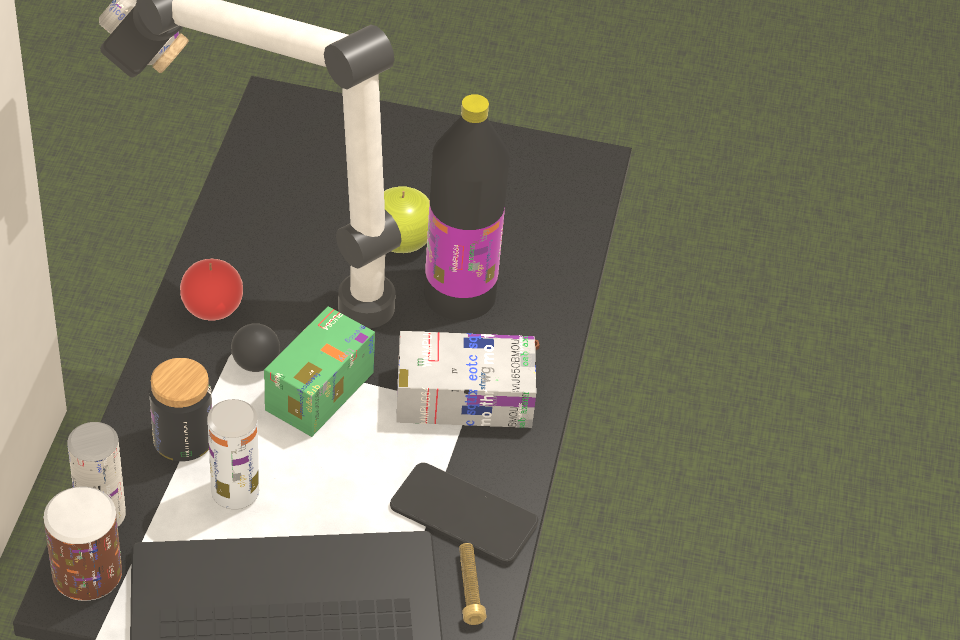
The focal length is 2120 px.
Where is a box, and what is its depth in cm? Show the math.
Pixel: (319, 371)
Opposite edges: (276, 415), (362, 325)
Span in the image = sqrt((362 - 276)**2 + (415 - 325)**2) = 124 px
Physical span ~ 14.3 cm
Distance from the camera = focal length * physical span / span in the image = 2120 * 14.3 / 124 = 244.5 cm
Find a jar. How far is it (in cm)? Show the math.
Pixel: (180, 409)
Opposite edges: (180, 358), (180, 460)
Span in the image = 460 - 358 = 102 px
Physical span ~ 11.9 cm
Distance from the camera = focal length * physical span / span in the image = 2120 * 11.9 / 102 = 247.3 cm
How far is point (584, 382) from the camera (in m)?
3.584
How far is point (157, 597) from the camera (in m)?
2.247
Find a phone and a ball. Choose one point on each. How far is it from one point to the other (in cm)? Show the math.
Phone: pixel (464, 512), depth ~ 235.2 cm
Ball: pixel (255, 347), depth ~ 244.1 cm
Offset in the image plane ~ 30.2 cm
Depth offset = 244.1 - 235.2 = 8.9 cm
Total distance = sqrt(offset in the image plane**2 + depth offset**2) = sqrt(30.2**2 + 8.9**2) = 31.5 cm
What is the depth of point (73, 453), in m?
2.222
